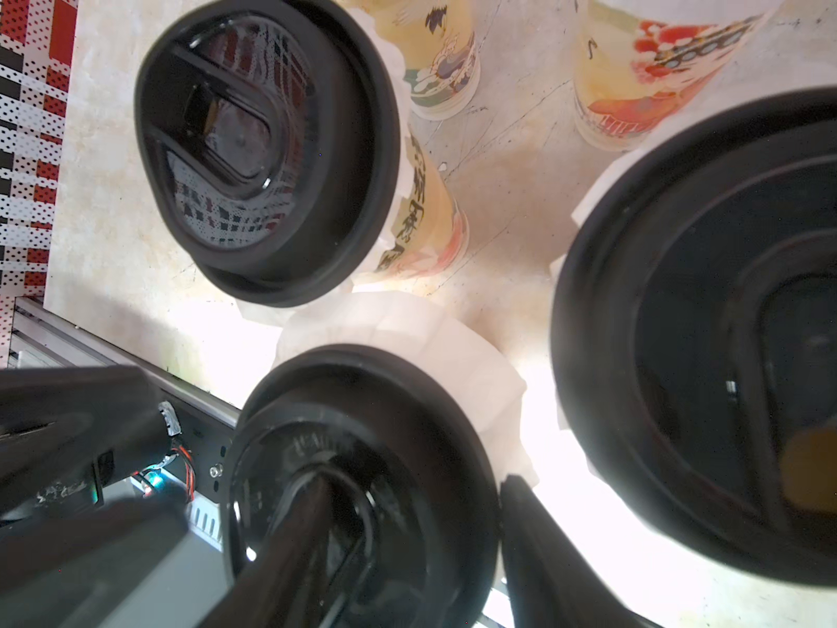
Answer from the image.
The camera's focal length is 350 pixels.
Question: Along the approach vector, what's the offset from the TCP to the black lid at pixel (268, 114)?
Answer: 4.7 centimetres

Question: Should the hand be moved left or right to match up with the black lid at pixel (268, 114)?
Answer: left

